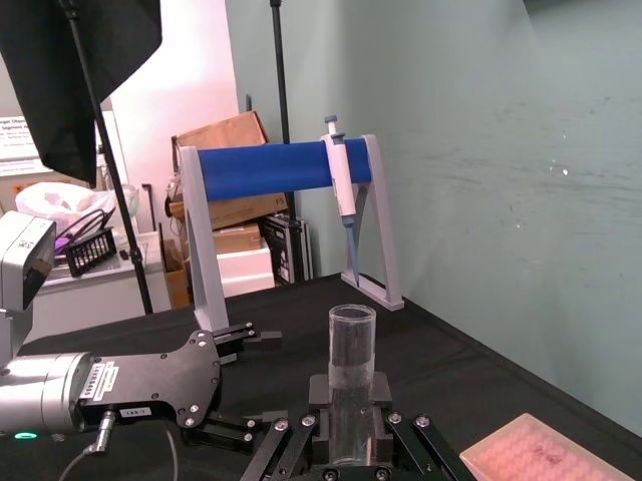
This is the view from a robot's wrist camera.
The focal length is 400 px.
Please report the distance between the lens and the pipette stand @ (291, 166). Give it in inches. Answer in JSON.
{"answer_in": 22.2}
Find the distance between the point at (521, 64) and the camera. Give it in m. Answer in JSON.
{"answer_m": 0.705}
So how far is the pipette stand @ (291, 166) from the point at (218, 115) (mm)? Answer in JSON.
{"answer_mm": 2176}
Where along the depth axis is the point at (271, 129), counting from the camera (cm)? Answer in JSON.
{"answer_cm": 201.9}
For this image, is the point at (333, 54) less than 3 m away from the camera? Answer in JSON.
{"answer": true}
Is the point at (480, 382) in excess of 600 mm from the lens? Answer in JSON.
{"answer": false}
